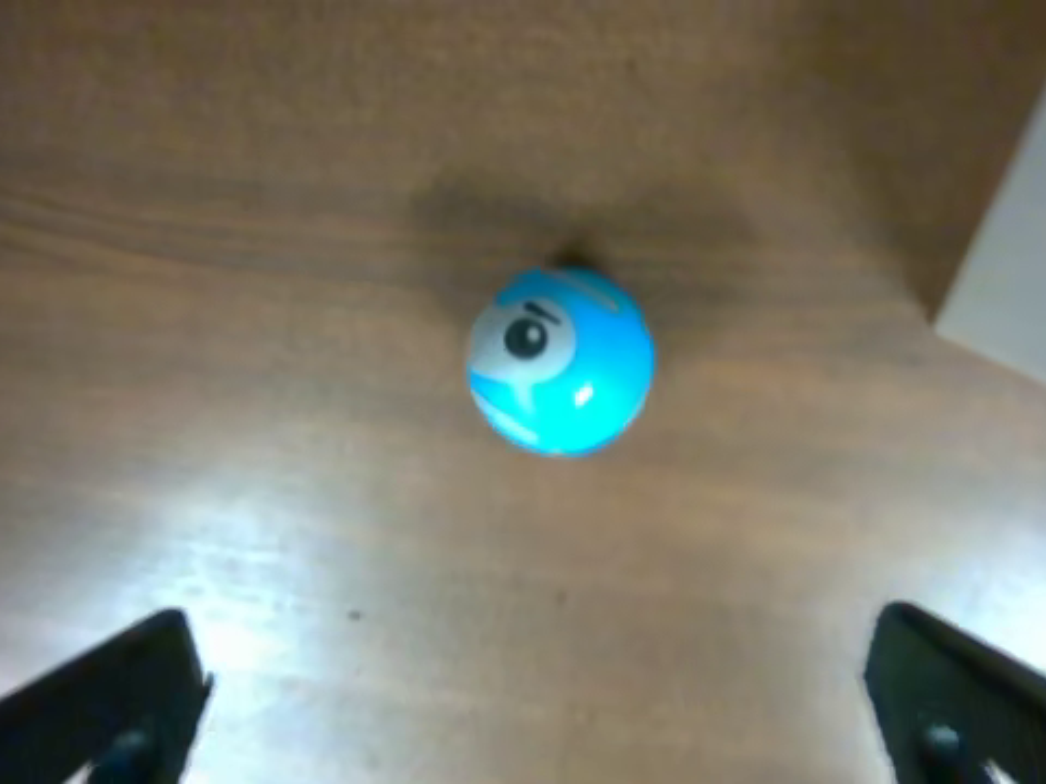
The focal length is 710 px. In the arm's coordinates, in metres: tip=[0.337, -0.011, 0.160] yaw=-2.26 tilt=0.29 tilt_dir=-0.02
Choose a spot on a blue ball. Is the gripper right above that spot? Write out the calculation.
Blue ball: pixel (563, 351)
Spot straight below the gripper: (613, 415)
Gap right in the picture ~ -0.014 m
Gap up in the picture ~ 0.020 m
Picture right, in the arm's axes = (cos(yaw), sin(yaw)) = (cos(-2.26), sin(-2.26)) = (-0.636, -0.772)
Picture up, in the arm's axes = (-sin(yaw), cos(yaw)) = (0.772, -0.636)
Move = gap right * picture right + gap up * picture up = -0.014 * (-0.636, -0.772) + 0.020 * (0.772, -0.636) = (0.024, -0.002) m
Goal = tip + move = (0.337, -0.011) + (0.024, -0.002) = (0.361, -0.013) m
Distance to move = sqrt(0.024**2 + (-0.002)**2) = 0.024 m
Lined up (within 0.02 m)? 0.024 >= 0.02, so no
